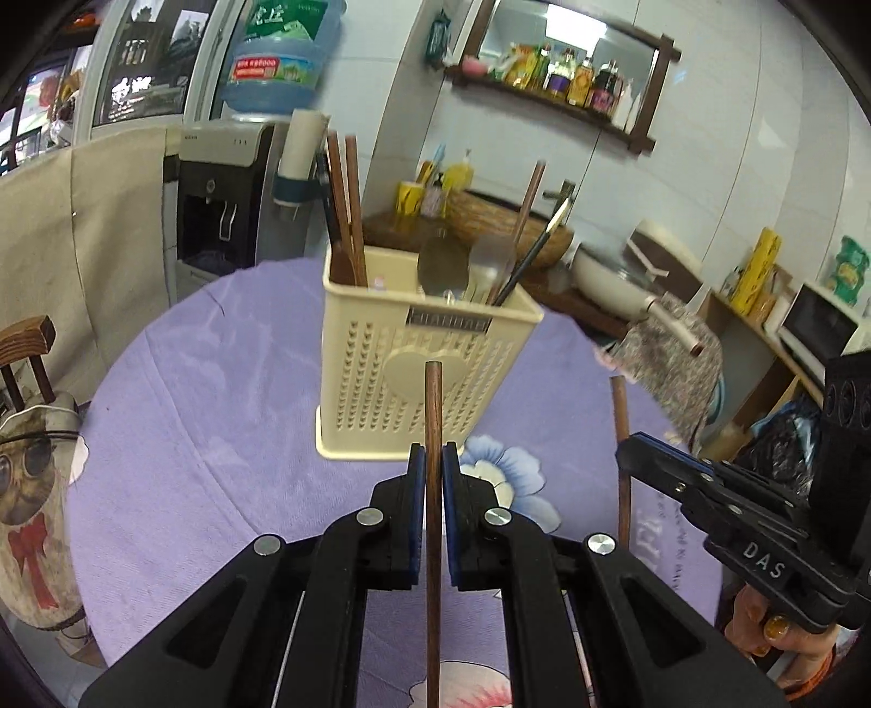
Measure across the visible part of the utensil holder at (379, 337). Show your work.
True size ≈ 13.1 cm
Edges: (321, 351), (514, 361)
Size in pixels = √((514 - 321)² + (361 - 351)²) = 193 px
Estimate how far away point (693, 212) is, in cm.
89.6
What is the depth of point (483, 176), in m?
1.07
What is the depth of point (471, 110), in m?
0.94
